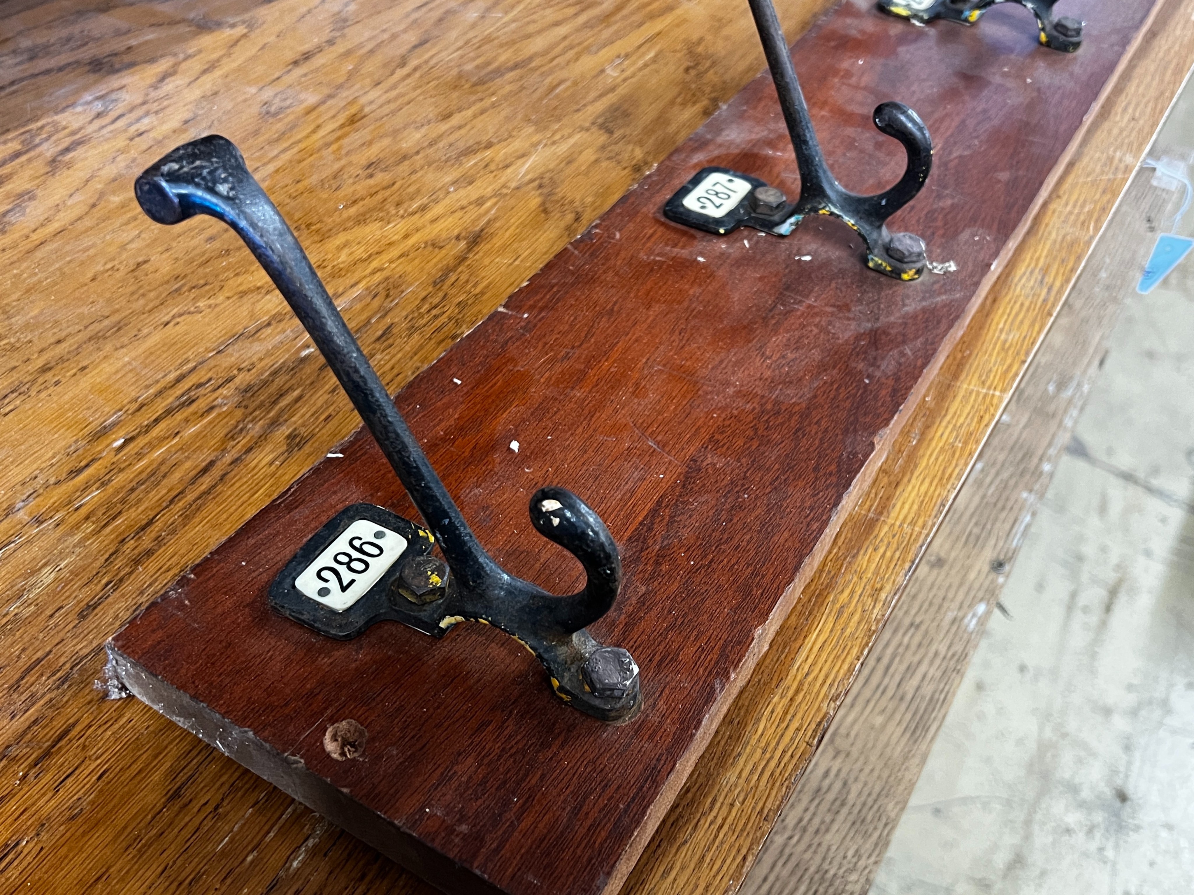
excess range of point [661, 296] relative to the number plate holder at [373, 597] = 96 mm
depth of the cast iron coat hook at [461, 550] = 392 mm
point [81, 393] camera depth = 479 mm
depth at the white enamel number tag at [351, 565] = 420 mm
